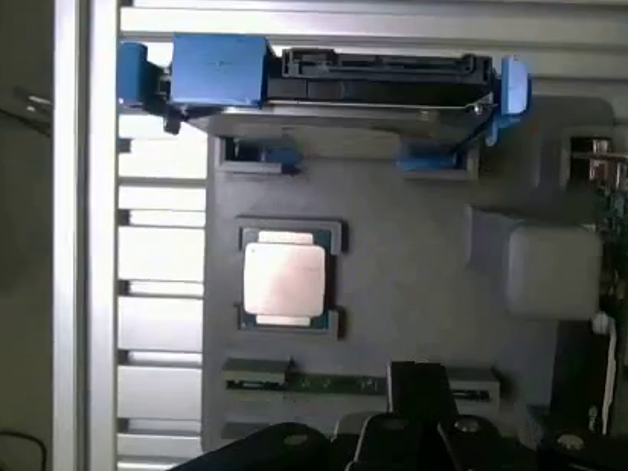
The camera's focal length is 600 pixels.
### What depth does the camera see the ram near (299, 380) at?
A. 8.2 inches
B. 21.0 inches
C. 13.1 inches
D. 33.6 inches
C.

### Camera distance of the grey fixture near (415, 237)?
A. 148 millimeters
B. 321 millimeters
B.

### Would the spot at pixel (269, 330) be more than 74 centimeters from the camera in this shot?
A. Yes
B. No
B.

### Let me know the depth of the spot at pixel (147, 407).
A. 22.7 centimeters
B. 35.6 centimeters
B.

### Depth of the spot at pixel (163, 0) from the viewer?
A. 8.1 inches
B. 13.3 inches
B.

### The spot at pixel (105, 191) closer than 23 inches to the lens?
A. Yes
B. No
A.

